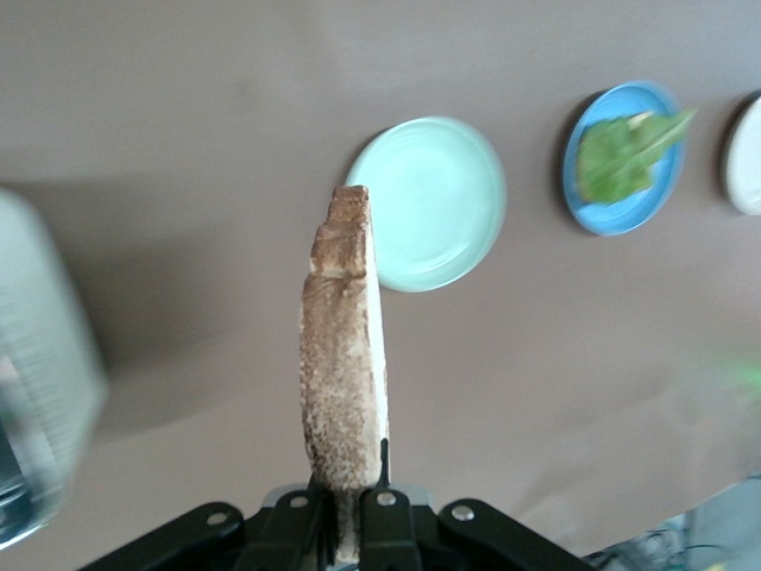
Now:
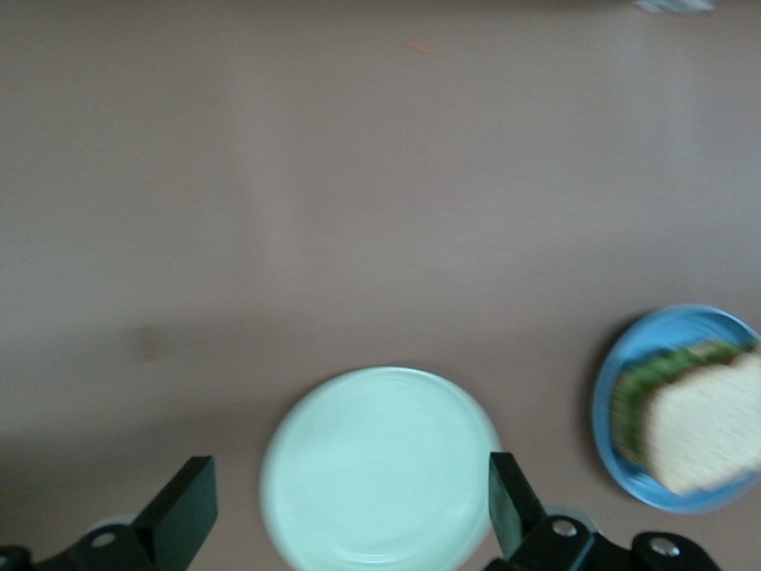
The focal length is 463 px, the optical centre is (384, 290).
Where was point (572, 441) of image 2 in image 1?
[549, 187]
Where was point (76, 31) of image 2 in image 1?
out of view
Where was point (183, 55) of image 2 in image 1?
out of view
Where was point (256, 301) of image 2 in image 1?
[327, 63]
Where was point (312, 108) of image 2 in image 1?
out of view
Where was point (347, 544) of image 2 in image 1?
[400, 257]
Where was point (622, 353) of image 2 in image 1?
[584, 122]
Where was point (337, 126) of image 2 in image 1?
out of view
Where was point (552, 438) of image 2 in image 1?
[536, 184]
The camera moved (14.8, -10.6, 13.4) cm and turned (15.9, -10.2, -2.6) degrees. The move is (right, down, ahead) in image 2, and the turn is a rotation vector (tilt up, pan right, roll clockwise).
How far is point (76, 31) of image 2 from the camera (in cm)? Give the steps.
Match in image 1: out of view, so can't triangulate
Depth by eye ≈ 36.2 cm
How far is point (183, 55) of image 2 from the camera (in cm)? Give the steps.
Match in image 1: out of view, so can't triangulate
Depth by eye ≈ 37.6 cm
